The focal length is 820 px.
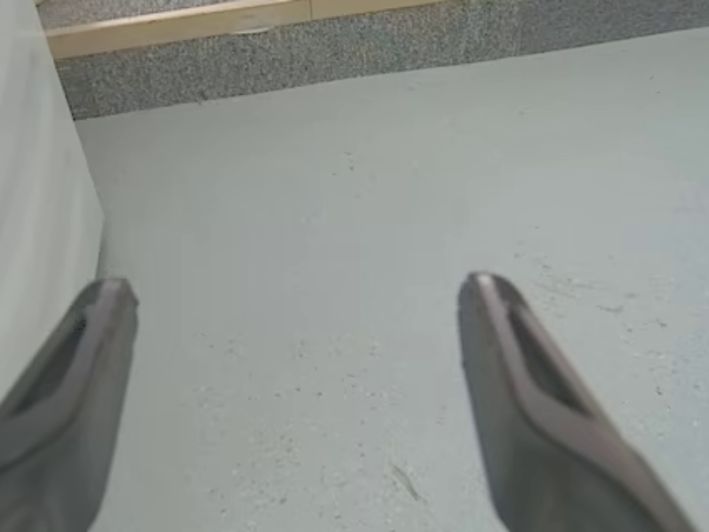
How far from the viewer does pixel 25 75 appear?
62.4cm

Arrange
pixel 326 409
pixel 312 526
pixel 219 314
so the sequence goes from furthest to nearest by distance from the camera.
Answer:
1. pixel 219 314
2. pixel 326 409
3. pixel 312 526

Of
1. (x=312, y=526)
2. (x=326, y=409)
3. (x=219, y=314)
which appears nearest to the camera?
(x=312, y=526)

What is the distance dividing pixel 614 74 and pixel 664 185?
218mm

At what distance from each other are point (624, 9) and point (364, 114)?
0.36m

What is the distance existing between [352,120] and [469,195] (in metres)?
0.19

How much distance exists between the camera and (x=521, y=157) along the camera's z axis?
2.962ft

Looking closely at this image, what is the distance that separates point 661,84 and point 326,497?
2.145 feet

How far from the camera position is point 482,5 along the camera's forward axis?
0.99 m

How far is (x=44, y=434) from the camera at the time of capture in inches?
3.50

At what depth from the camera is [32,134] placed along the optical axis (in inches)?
24.80

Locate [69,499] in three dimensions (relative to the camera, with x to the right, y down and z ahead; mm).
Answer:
(-31, 26, 91)

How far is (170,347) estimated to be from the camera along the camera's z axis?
736 millimetres

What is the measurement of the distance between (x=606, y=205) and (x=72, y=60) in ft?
2.08

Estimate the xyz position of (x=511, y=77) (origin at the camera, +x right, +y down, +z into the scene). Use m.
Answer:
(0.194, -0.235, 1.018)

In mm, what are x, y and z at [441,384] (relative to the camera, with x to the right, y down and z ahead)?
(69, 96, 690)

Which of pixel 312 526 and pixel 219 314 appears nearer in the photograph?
pixel 312 526

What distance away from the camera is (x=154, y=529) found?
611 millimetres

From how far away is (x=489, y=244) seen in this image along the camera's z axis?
0.81 meters

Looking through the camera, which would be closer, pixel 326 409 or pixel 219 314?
pixel 326 409

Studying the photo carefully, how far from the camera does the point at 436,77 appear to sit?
1.02m

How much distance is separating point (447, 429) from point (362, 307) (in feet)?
0.48
